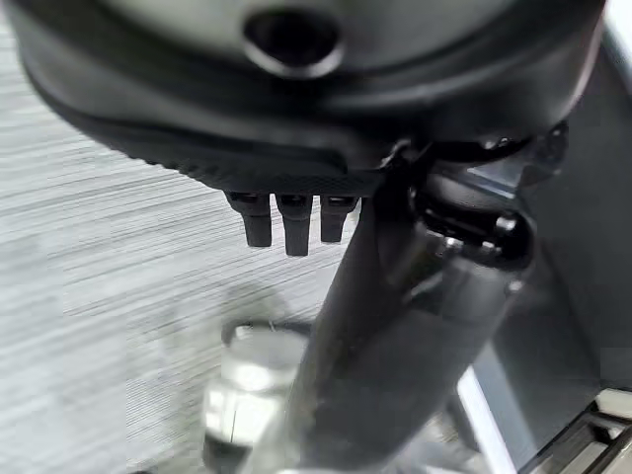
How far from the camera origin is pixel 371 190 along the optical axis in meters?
0.076

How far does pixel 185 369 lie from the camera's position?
555mm

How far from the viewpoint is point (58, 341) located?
0.502m

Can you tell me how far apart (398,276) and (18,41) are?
8.0 centimetres

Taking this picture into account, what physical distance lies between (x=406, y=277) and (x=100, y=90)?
0.063m

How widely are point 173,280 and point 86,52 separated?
583 mm

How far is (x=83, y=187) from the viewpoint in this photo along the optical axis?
1.737ft

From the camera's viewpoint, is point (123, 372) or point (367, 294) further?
point (123, 372)

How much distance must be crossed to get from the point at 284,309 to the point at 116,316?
11.76 inches

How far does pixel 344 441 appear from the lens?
0.109 meters

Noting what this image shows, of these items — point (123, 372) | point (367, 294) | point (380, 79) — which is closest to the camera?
point (380, 79)

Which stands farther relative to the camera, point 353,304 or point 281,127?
point 353,304

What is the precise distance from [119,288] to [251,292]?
0.745ft

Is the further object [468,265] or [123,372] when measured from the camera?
[123,372]

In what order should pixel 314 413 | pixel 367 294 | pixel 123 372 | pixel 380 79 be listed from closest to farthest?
pixel 380 79
pixel 367 294
pixel 314 413
pixel 123 372

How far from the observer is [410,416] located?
7.9 centimetres

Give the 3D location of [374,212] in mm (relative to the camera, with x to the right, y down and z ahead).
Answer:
(10, -8, 65)

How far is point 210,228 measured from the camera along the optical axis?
0.588m

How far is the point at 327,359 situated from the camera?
0.085m

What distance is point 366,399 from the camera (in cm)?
8.1

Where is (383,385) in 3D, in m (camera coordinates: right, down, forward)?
(0.014, 0.035, 0.076)

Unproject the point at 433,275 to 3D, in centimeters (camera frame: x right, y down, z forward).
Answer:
(1.9, 0.5, 5.6)
